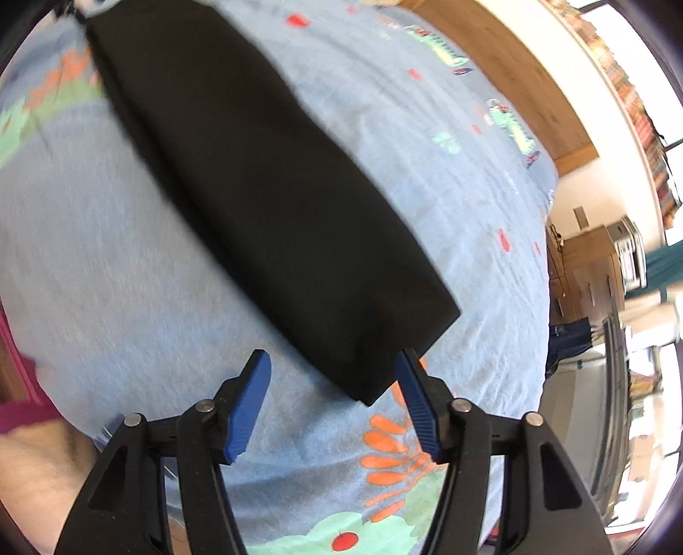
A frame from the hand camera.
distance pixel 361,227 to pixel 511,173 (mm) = 699
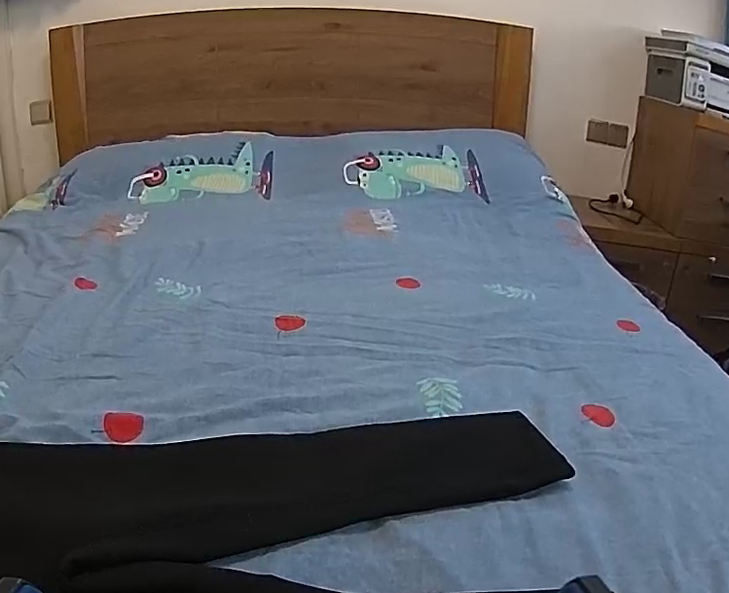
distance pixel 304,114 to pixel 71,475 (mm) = 1384
